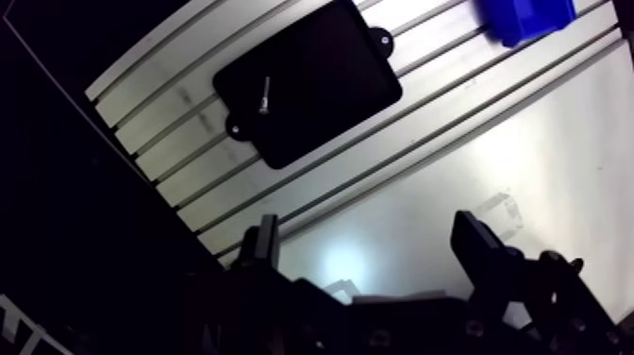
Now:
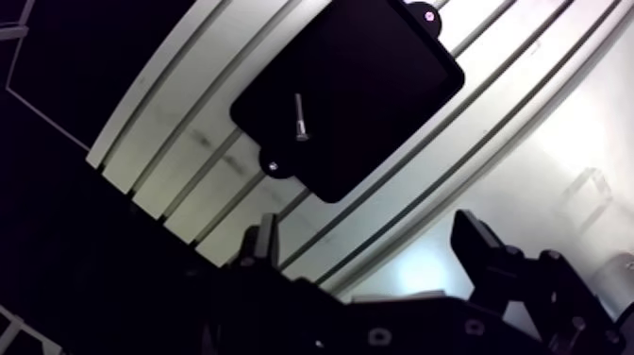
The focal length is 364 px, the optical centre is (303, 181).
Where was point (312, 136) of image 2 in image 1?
[272, 111]
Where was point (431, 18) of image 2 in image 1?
[386, 42]
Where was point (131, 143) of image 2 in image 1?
[127, 86]
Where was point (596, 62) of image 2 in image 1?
[524, 106]
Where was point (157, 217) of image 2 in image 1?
[131, 153]
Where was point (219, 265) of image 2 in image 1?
[172, 206]
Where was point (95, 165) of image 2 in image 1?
[91, 98]
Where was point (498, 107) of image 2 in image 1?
[428, 123]
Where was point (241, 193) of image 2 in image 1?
[205, 147]
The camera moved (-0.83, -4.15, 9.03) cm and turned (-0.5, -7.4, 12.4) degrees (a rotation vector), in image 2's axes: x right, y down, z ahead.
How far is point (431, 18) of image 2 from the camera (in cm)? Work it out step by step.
Match in image 1: (386, 42)
Lens distortion: too large to triangulate
Depth ≈ 31.2 cm
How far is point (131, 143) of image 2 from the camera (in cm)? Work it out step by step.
Match in image 1: (127, 86)
Lens distortion: too large to triangulate
Depth ≈ 37.8 cm
